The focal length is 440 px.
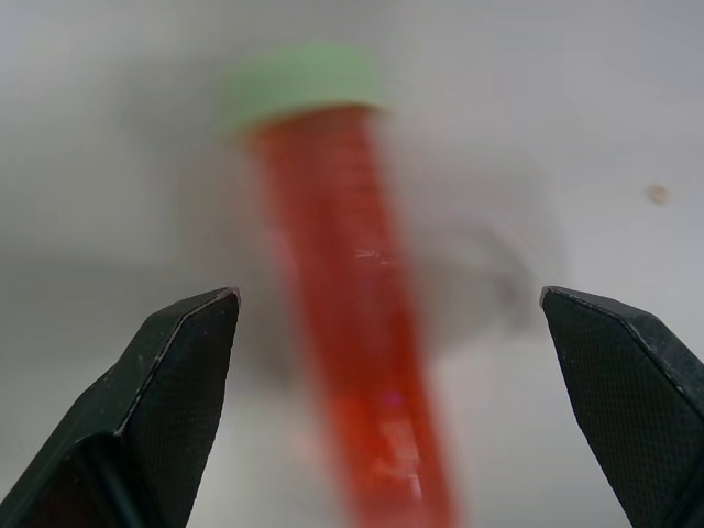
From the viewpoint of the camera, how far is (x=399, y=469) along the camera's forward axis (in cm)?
9.7

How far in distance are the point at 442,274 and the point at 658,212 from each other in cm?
5.6

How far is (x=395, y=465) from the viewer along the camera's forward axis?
0.097 meters

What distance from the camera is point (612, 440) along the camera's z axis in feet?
0.244

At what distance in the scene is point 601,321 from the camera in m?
0.077

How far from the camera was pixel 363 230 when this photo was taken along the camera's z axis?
0.097 meters

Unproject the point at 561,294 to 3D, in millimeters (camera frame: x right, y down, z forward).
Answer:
(46, 6, 94)

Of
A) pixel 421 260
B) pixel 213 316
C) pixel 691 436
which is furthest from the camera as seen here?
pixel 421 260

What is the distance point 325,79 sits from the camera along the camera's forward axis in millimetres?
91

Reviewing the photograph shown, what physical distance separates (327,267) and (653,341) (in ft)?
0.201

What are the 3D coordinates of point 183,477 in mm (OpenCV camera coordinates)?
(-26, 33, 67)

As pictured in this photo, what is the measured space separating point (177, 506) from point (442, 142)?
0.087 meters

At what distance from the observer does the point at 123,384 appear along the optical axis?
0.197 ft

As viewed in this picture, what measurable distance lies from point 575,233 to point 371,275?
0.052m

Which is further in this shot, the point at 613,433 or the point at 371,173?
the point at 371,173

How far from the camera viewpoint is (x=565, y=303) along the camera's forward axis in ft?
0.298

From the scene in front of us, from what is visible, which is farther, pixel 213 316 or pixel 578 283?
pixel 578 283

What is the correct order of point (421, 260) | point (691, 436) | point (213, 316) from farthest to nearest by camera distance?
point (421, 260), point (213, 316), point (691, 436)

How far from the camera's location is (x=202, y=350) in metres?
0.077

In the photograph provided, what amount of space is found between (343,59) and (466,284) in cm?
5.8

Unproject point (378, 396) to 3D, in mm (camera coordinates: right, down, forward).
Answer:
(6, 30, 99)

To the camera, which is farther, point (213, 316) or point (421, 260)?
point (421, 260)

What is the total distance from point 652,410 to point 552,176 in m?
0.060
